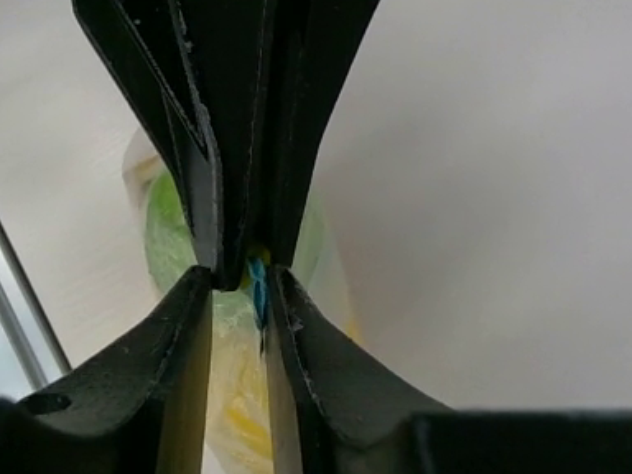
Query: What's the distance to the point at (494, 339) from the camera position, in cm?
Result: 36.7 cm
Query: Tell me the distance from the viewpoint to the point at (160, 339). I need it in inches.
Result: 3.8 in
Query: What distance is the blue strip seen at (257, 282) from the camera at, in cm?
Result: 14.7 cm
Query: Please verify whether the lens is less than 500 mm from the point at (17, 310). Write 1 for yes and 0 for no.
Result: 1
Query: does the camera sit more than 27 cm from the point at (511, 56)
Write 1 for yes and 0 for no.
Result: 1
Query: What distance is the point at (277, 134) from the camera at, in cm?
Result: 12.8 cm
